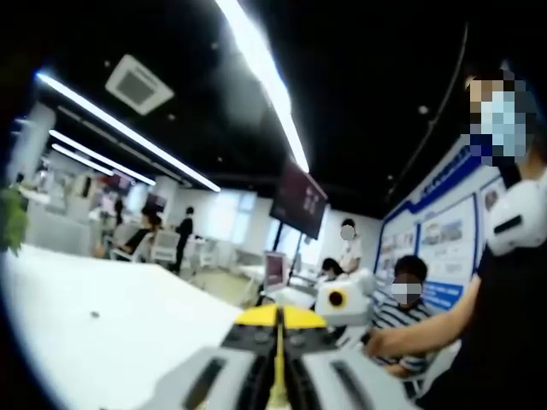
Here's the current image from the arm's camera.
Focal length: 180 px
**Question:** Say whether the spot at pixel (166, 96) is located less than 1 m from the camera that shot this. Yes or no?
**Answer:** No

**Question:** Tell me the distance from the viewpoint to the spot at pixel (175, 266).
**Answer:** 301.7 cm

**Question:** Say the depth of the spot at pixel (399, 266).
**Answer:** 77.9 cm

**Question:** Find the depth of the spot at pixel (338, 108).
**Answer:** 182.0 cm

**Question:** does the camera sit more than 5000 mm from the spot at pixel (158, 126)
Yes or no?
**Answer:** No

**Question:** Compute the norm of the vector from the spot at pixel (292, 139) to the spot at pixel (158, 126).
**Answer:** 282.2 cm

